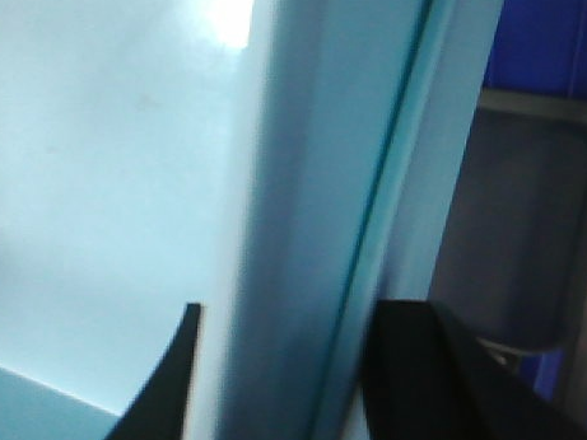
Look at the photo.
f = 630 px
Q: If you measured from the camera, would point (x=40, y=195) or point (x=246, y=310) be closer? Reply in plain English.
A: Point (x=246, y=310), it seems.
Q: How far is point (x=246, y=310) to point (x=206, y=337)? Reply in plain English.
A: Roughly 0.008 meters in a straight line.
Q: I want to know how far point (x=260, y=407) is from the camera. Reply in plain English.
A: Point (x=260, y=407) sits about 0.083 meters away.
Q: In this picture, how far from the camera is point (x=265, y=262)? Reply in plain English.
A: It's about 0.073 meters away.
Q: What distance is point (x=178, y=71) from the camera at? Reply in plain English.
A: Looks like 0.189 meters.
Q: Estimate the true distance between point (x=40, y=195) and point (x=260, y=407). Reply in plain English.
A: I get 0.168 meters.
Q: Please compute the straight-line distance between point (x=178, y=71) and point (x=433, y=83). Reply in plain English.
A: Just about 0.102 meters.
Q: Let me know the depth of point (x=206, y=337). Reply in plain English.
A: Estimated at 0.078 meters.
